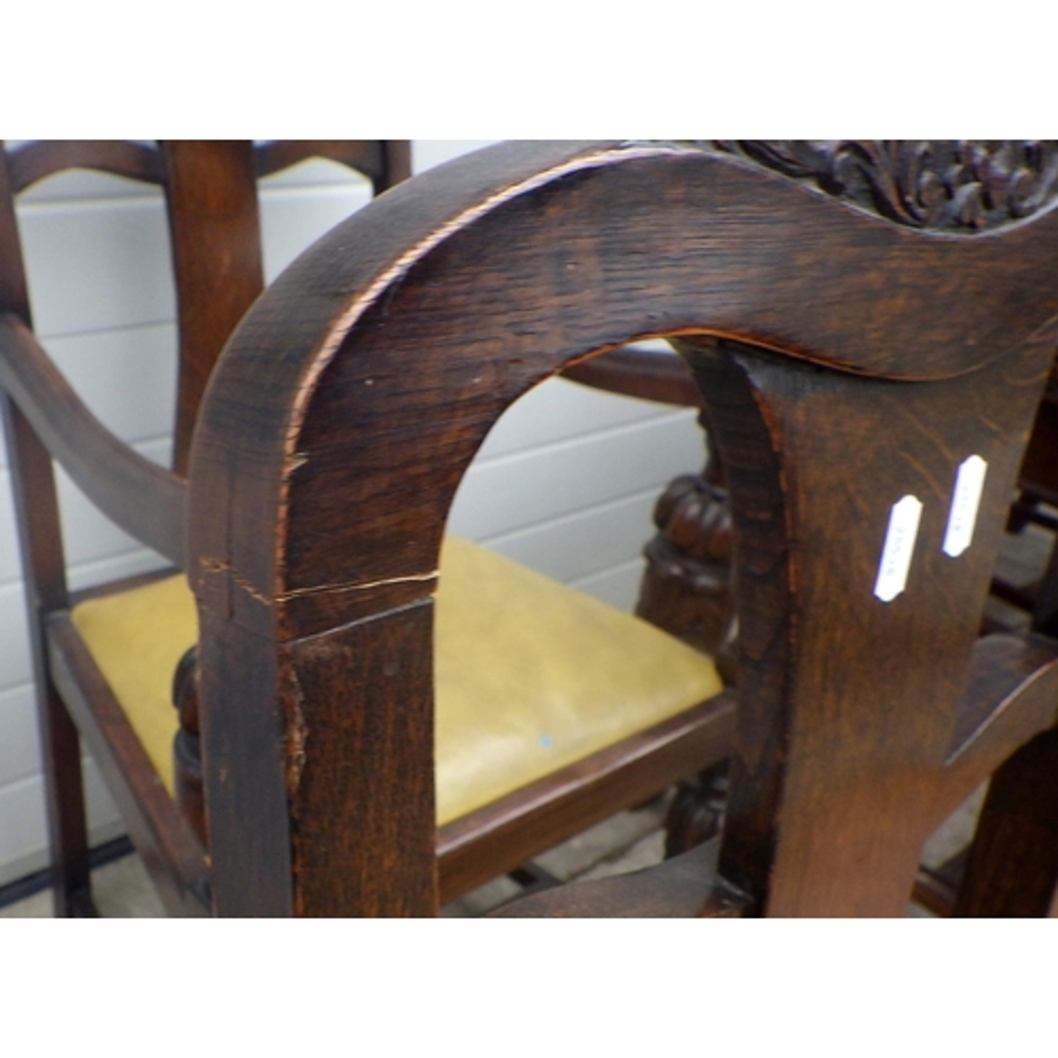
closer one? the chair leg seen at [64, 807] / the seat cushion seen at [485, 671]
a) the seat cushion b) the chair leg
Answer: a
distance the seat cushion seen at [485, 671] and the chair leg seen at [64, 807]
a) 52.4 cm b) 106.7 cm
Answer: a
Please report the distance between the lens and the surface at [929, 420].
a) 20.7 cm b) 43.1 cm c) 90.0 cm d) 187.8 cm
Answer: c
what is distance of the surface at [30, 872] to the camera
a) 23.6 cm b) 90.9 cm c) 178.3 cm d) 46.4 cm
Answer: c
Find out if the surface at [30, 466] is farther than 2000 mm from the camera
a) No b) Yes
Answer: a
